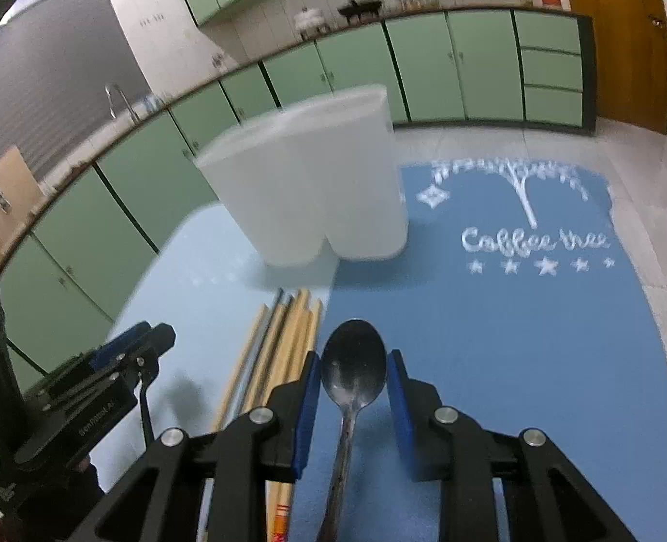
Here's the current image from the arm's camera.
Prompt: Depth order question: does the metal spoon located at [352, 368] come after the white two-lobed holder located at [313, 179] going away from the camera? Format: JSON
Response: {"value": false}

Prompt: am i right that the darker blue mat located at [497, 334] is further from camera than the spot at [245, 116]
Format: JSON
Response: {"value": false}

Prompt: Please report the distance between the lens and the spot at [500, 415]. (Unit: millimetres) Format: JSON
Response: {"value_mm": 127}

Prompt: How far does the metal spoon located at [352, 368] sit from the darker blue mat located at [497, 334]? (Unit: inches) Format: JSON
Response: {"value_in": 4}

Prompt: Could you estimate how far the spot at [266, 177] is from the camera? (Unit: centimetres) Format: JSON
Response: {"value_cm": 21}

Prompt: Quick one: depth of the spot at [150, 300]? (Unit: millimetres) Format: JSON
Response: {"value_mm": 336}

